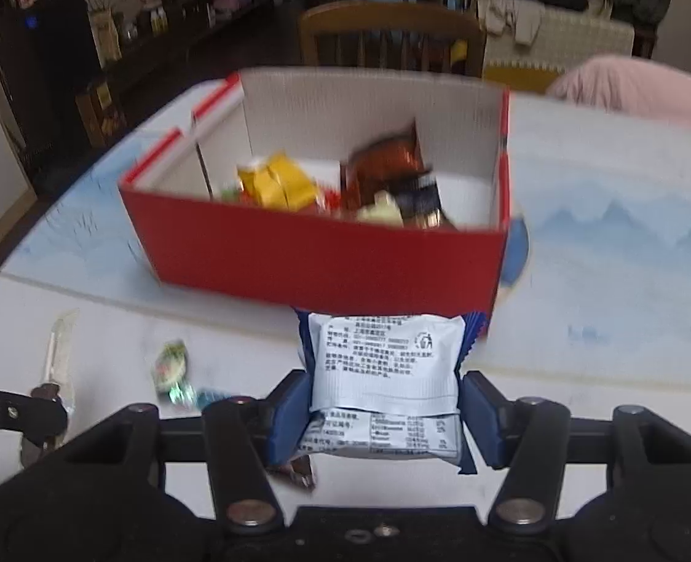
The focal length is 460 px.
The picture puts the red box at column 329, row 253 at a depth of 0.30 meters.
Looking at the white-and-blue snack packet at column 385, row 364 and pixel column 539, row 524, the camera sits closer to pixel column 539, row 524.
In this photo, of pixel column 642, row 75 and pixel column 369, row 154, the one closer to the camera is pixel column 369, row 154.
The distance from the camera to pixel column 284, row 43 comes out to 3.08 meters.
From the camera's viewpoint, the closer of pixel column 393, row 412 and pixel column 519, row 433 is pixel column 519, row 433.
